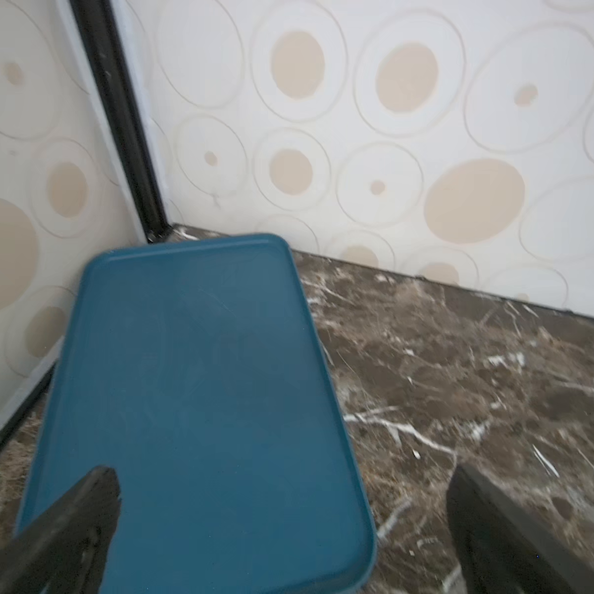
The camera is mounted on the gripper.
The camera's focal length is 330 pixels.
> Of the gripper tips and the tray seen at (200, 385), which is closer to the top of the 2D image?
the tray seen at (200, 385)
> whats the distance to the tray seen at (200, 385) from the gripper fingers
0.265 meters
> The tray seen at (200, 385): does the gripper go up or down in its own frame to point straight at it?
down
